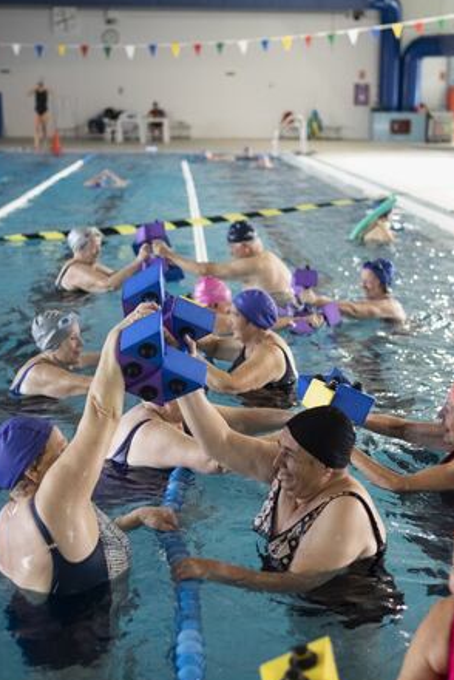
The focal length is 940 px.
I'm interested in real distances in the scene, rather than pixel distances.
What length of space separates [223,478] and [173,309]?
1.58 meters

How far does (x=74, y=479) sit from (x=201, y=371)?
0.56 meters

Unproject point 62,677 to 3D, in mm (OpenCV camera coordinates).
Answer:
(-561, 1151, 3191)

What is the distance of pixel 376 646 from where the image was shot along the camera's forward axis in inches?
130

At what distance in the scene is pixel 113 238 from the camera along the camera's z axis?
41.7 feet

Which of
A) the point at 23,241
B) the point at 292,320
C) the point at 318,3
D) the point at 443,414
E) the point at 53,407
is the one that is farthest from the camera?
the point at 318,3

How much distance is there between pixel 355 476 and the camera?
492 centimetres

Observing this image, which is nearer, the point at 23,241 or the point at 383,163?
the point at 23,241

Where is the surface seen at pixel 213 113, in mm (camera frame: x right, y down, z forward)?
(-461, -8047, 33712)

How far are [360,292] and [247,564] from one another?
5676 mm

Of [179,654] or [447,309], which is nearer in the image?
[179,654]

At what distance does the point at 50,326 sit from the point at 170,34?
28.1 metres

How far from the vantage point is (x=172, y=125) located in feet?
110

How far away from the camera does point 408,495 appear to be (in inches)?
180

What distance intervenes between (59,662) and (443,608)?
1.65 meters

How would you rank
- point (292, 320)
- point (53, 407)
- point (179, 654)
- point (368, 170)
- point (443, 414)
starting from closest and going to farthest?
point (179, 654) < point (443, 414) < point (53, 407) < point (292, 320) < point (368, 170)

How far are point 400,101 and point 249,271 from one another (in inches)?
1020

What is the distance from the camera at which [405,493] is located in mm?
4558

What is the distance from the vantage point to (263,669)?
5.48ft

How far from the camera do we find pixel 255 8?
30.1 meters

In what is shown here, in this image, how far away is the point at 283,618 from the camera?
3494 mm

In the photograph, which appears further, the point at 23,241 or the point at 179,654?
the point at 23,241

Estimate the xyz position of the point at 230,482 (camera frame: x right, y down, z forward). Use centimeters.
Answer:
(2, 73, 479)
